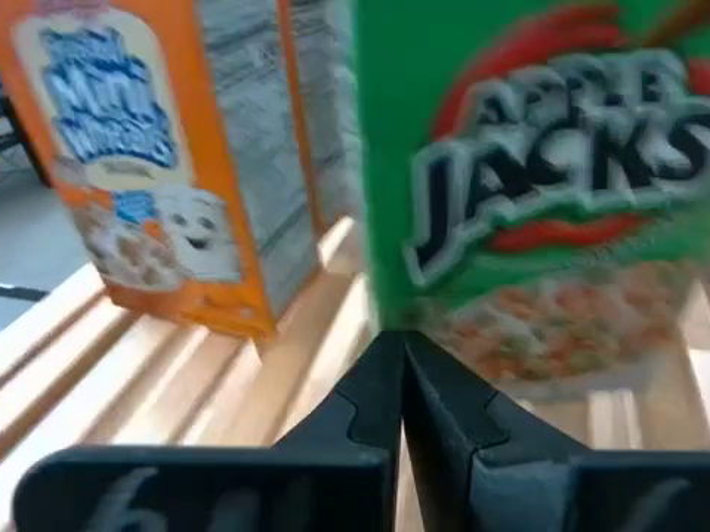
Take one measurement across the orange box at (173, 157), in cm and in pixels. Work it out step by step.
Physical size: about 7.8 cm
Endpoints: (53, 179), (295, 136)
Size in the image = sqrt((295 - 53)^2 + (179 - 136)^2) = 246 px
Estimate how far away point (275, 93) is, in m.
0.139
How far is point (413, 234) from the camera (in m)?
0.098
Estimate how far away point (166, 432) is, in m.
0.135
